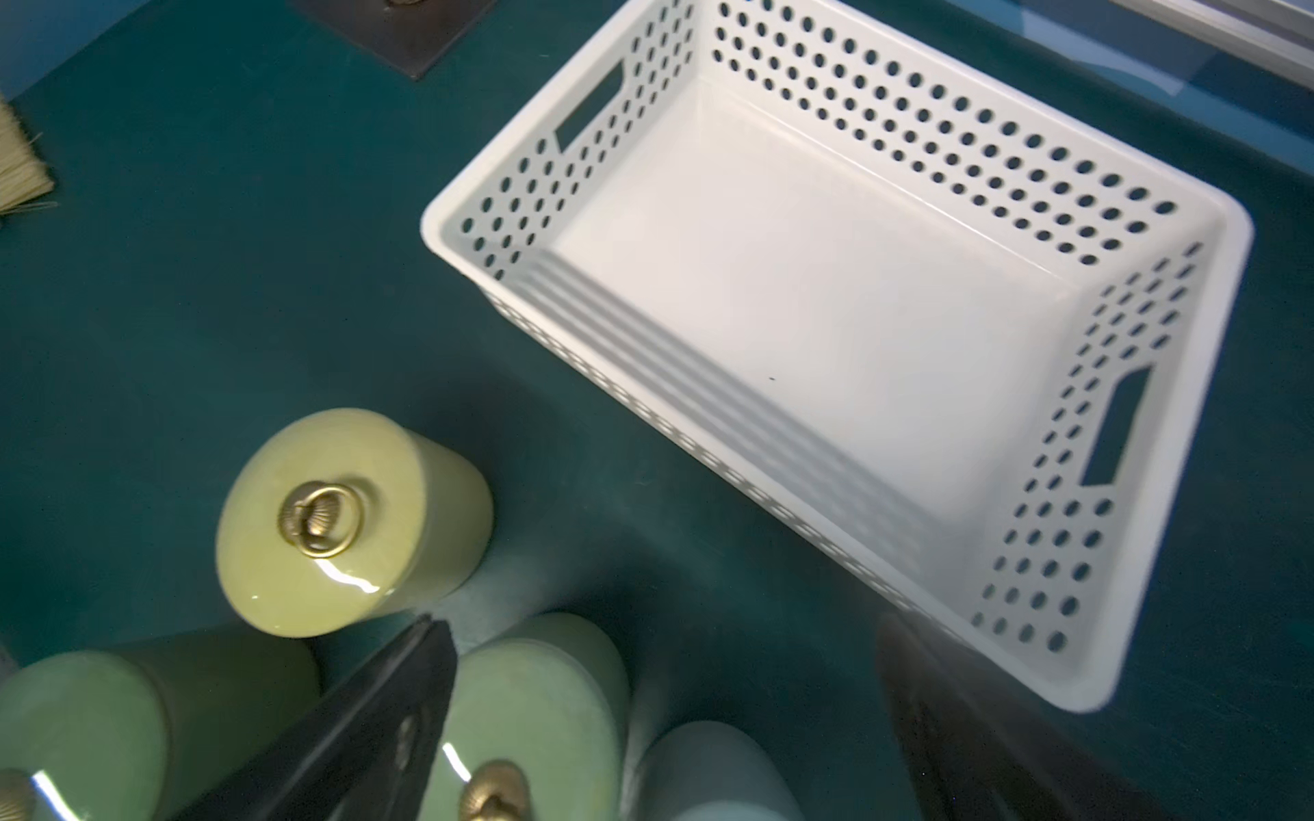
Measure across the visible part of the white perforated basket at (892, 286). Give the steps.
True size ≈ 34.6 cm
Opposite edges: (554, 77), (1178, 474)
Size in pixels = √((1178 - 554)² + (474 - 77)²) = 740 px
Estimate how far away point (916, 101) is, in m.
0.28
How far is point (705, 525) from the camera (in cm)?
26.7
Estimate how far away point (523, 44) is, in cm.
37.5
